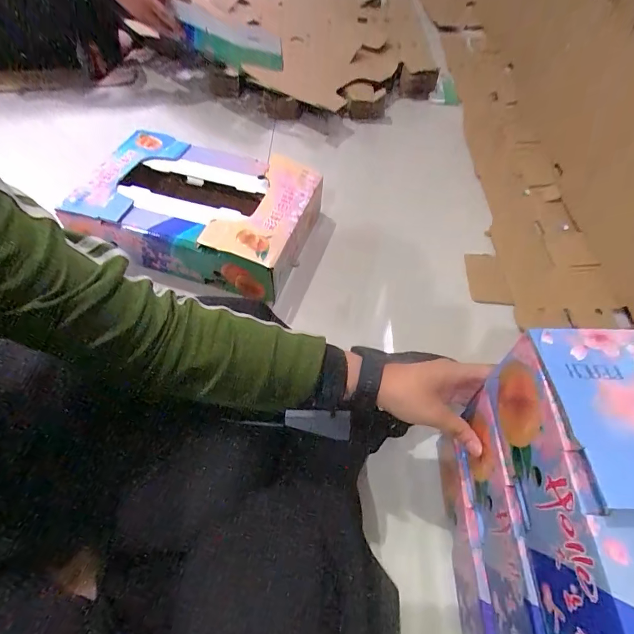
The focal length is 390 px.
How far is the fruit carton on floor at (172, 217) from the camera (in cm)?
68.4
